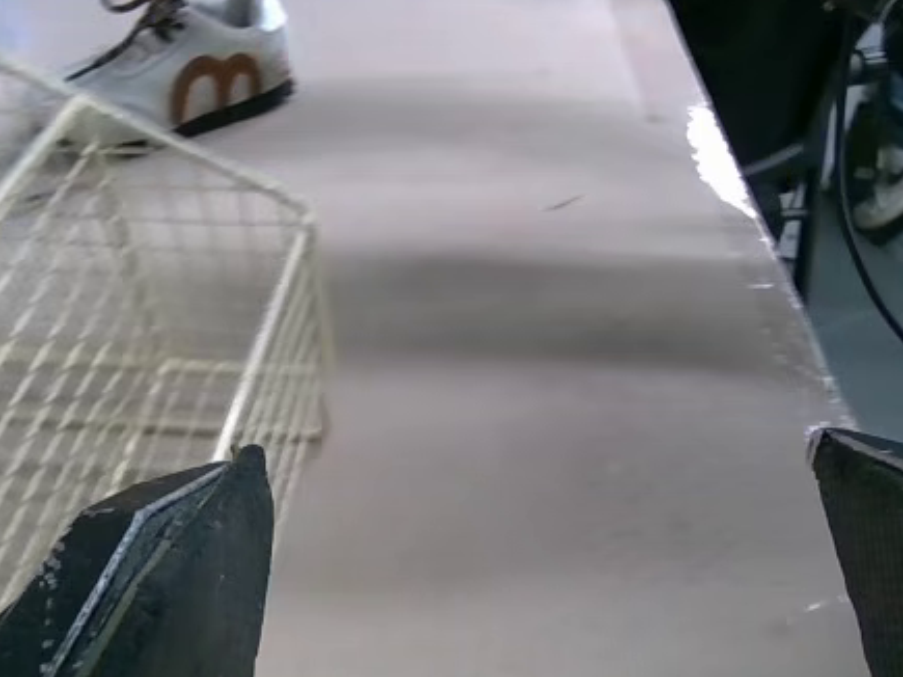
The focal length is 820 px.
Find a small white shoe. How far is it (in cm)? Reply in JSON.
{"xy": [198, 67], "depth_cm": 45.9}
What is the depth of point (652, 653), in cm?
26.9
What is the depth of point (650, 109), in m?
0.52
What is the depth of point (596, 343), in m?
0.37
